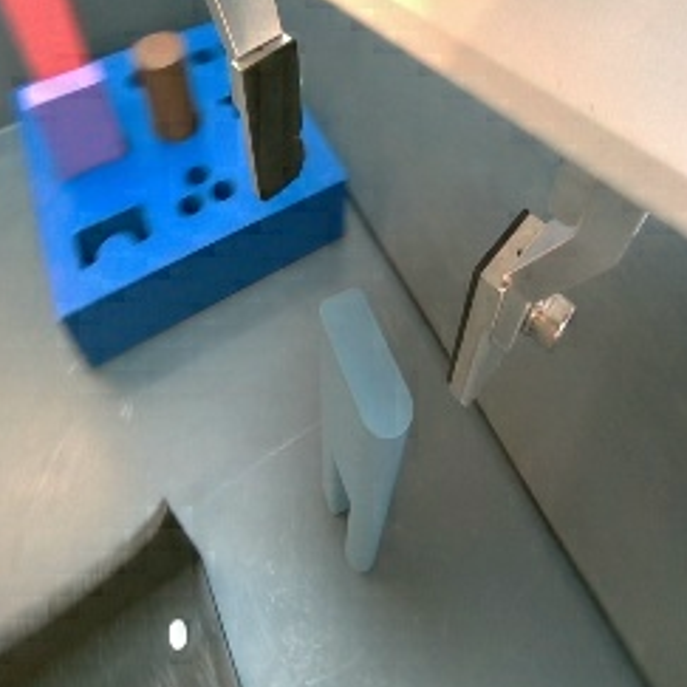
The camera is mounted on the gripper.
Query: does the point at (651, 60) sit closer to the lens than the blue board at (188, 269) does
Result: Yes
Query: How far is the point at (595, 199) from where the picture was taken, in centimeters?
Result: About 8.4 centimeters
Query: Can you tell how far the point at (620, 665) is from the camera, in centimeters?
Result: About 25.9 centimeters
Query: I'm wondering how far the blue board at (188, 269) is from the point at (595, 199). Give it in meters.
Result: About 0.297 meters
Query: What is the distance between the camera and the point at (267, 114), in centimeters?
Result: About 12.9 centimeters
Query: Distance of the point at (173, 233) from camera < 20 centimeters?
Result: No
